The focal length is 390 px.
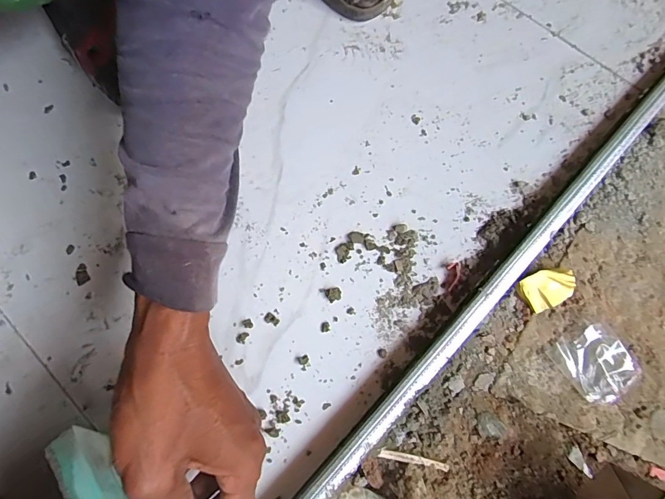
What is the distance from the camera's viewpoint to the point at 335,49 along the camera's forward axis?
43.0 centimetres

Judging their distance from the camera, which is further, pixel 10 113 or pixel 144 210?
pixel 10 113

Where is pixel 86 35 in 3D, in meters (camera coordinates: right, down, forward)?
(-0.241, -0.209, 0.385)

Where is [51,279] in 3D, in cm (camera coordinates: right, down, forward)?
(-26.4, 2.8, 36.9)

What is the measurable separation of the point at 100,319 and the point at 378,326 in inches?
9.95

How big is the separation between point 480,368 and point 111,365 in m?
0.34

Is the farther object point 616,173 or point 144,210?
point 616,173

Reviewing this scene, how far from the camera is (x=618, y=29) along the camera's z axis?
42.3 cm

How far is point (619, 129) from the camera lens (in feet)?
1.26

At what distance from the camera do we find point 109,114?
0.42 metres

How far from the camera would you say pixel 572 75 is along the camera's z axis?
411 mm

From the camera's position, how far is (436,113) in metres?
0.41

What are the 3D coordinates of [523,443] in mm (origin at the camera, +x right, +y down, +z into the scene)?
(179, 182, 369)

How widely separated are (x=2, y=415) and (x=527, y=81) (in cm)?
58.5

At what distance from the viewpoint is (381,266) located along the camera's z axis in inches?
14.37

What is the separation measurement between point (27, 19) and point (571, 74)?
60.0cm

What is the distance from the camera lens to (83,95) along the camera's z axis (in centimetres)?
42.4

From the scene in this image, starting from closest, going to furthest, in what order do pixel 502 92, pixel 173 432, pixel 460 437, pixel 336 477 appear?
pixel 173 432, pixel 336 477, pixel 460 437, pixel 502 92

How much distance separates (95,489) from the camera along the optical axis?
9.20 inches

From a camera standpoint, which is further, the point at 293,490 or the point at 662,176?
the point at 662,176

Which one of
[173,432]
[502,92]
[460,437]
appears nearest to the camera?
[173,432]

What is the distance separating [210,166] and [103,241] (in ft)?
0.70

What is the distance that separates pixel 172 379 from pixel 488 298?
0.25 meters
